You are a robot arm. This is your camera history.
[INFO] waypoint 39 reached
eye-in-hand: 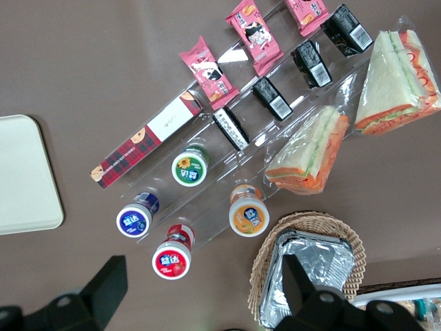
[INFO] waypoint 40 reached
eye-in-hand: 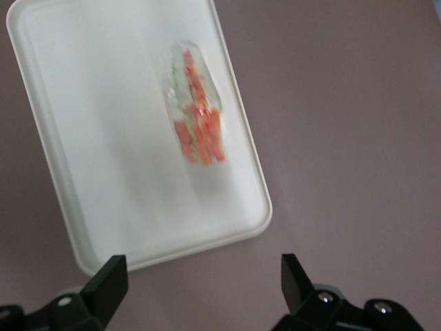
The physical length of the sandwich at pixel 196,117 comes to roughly 166 mm.
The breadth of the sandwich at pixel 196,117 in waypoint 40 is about 68 mm.
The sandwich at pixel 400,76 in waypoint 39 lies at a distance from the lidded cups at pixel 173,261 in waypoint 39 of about 384 mm.
